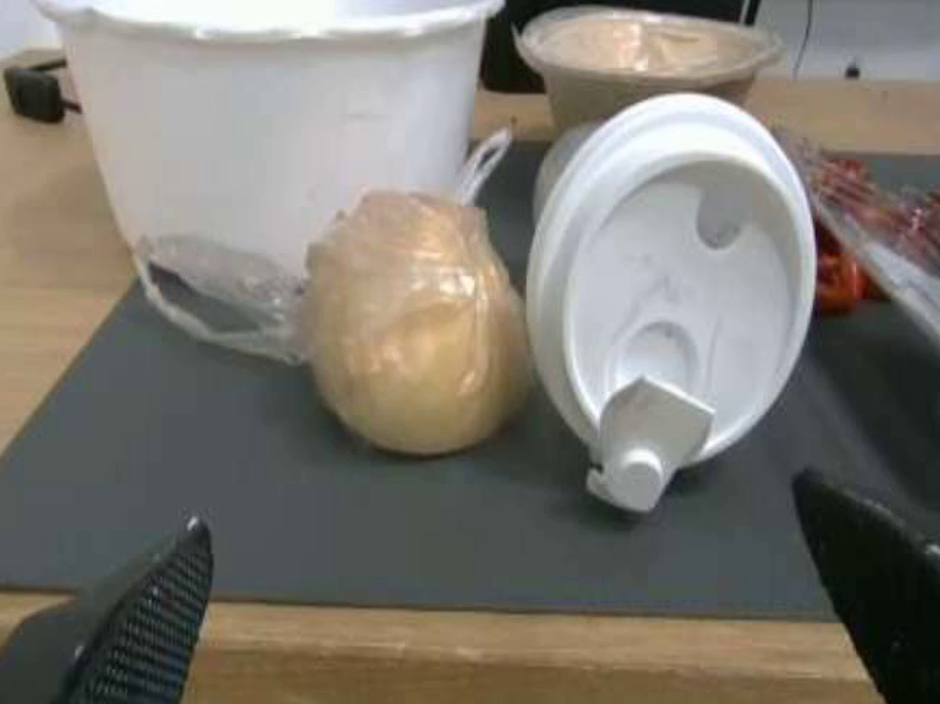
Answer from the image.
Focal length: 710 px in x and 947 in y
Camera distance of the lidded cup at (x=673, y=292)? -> 8 in
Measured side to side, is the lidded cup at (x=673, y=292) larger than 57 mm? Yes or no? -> yes
